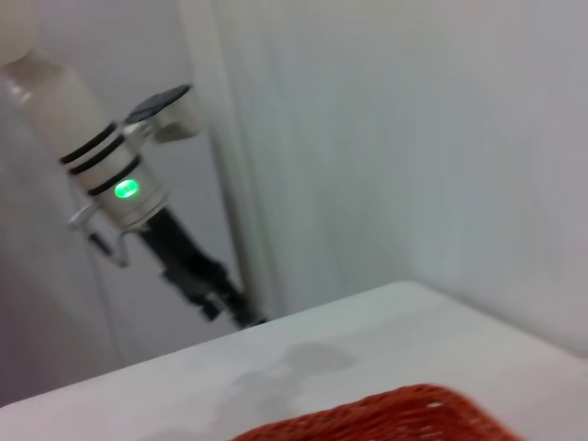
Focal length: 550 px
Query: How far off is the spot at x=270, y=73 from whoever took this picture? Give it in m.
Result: 1.067
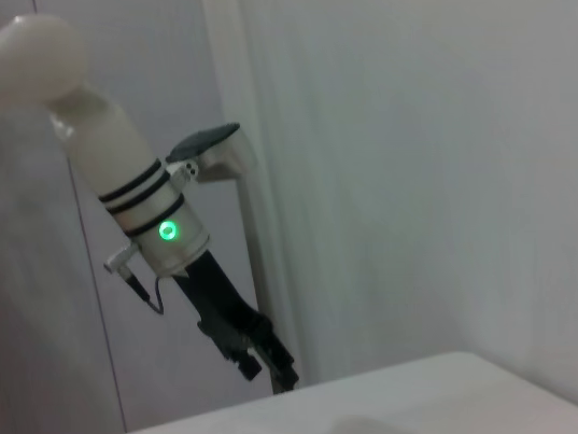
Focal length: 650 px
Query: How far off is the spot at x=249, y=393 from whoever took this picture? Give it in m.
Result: 1.679
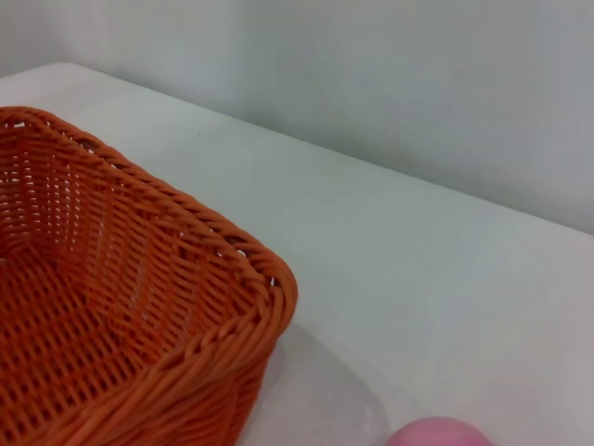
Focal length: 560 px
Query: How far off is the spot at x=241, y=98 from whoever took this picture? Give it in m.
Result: 0.547
